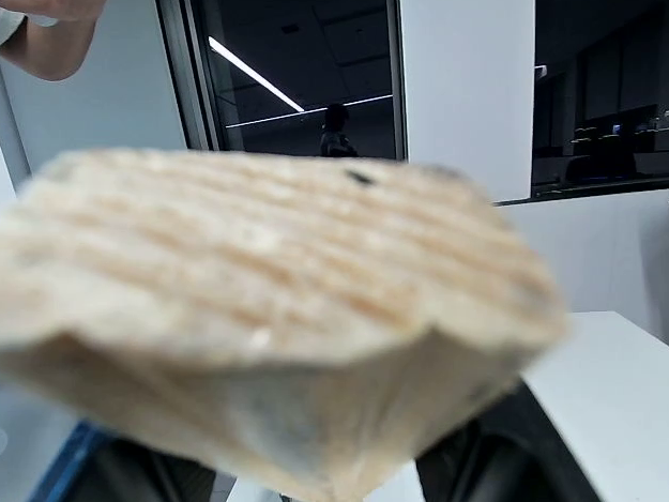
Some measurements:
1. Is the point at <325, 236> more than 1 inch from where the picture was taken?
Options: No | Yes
Yes
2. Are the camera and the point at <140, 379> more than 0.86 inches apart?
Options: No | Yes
Yes
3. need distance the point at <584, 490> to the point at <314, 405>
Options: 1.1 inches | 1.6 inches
1.6 inches
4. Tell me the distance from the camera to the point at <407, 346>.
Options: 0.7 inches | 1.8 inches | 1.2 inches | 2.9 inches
1.8 inches
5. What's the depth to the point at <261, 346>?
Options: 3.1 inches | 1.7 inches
1.7 inches
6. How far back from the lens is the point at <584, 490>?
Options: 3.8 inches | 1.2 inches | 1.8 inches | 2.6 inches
1.8 inches
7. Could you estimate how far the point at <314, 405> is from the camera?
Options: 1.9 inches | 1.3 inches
1.9 inches
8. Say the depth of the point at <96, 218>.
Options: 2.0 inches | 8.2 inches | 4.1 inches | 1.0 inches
2.0 inches
